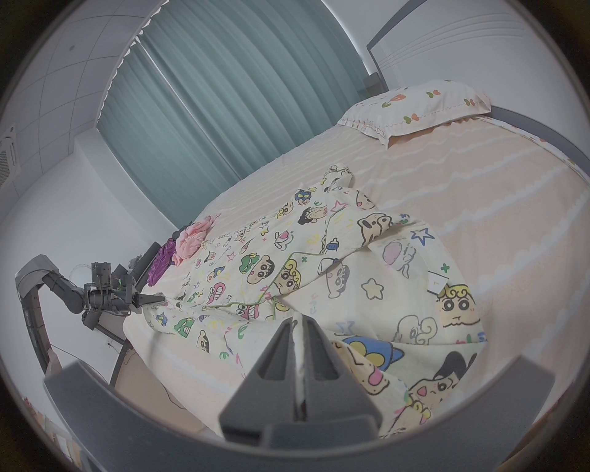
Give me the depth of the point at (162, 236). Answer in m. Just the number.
2.167
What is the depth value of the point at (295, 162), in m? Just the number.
0.725
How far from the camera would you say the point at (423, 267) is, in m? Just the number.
0.115
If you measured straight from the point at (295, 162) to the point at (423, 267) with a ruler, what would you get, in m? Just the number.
0.728
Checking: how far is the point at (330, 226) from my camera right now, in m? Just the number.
0.212
